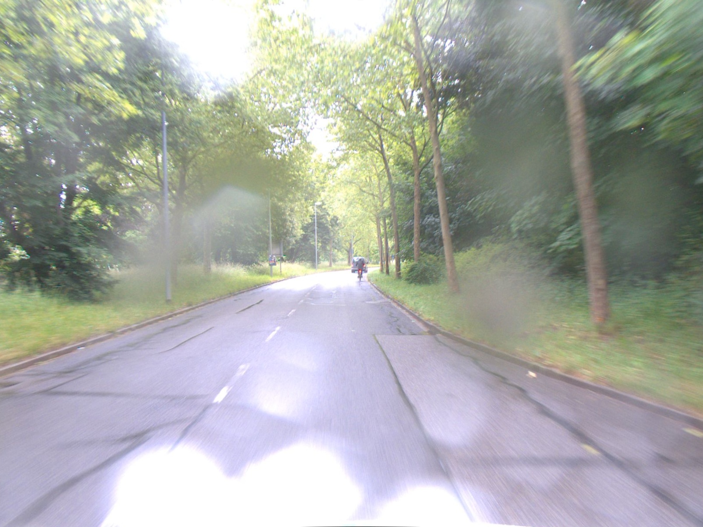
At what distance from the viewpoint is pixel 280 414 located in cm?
734

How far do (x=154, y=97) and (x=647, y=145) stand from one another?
50.1 ft

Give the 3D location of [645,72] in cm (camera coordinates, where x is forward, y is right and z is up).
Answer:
(606, 252, 156)

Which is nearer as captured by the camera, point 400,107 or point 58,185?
point 58,185

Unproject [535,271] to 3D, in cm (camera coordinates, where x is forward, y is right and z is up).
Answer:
(2037, 531, -21)

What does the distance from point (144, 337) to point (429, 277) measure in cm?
1851

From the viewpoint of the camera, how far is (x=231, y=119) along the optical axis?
1248 inches

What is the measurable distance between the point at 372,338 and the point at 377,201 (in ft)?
159

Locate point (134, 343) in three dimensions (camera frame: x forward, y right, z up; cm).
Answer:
(1469, -447, -158)

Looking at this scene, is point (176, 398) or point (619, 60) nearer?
point (619, 60)

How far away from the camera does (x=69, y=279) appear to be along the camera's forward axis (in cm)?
2227

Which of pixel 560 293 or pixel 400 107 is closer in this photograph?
pixel 560 293

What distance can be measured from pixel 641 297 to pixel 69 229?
17.1 metres

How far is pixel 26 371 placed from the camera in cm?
1099

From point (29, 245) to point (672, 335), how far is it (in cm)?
2022

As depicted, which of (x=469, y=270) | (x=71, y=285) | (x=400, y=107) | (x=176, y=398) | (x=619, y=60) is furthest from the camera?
(x=400, y=107)

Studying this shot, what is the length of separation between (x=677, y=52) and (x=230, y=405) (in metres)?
5.50

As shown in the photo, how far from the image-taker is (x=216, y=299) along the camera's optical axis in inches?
1149

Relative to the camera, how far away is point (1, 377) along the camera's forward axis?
33.0ft

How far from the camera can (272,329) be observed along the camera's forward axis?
53.4ft

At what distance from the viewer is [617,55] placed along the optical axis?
6056 mm

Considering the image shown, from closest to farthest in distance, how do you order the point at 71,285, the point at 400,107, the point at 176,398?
the point at 176,398, the point at 71,285, the point at 400,107

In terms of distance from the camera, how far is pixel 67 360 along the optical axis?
12.4 metres
